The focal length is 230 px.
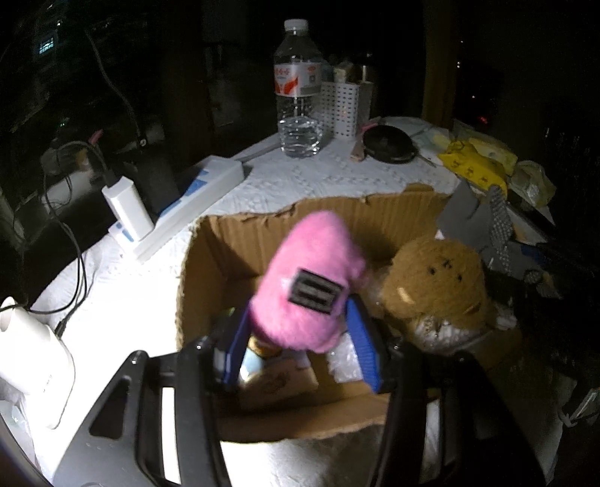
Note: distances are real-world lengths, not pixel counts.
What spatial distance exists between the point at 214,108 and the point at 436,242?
384 mm

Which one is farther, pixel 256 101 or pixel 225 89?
pixel 256 101

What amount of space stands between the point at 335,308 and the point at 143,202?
20.6cm

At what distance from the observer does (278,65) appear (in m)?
0.25

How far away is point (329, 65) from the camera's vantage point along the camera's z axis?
315mm

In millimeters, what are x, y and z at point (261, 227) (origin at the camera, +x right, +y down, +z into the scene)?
(-24, -10, 154)

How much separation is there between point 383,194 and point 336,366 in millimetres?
120

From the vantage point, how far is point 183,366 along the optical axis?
0.06m

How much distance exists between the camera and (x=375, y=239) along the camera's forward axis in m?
0.18

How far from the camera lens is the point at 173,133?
305mm

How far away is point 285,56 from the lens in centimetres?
23.4

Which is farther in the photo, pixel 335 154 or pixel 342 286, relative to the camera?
pixel 335 154

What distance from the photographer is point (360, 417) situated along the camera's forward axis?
2.75 inches

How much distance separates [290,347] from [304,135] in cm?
30.9

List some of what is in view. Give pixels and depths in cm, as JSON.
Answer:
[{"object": "table", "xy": [123, 299], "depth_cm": 16.9}, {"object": "plush toy", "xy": [311, 284], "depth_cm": 10.4}, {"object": "open cardboard box", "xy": [225, 254], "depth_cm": 16.2}]

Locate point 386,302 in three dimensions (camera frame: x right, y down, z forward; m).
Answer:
(0.052, 0.036, 0.123)

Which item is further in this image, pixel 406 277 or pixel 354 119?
pixel 354 119

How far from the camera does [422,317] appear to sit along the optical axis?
11.8cm
